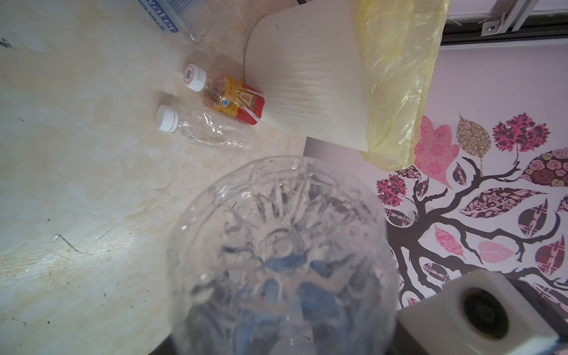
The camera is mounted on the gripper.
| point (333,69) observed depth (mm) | 271 |
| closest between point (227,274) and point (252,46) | point (227,274) |
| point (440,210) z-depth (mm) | 513 |
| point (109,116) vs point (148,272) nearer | point (109,116) |
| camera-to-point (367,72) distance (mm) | 240 |
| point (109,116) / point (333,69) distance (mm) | 286 |
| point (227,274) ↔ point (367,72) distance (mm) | 255 |
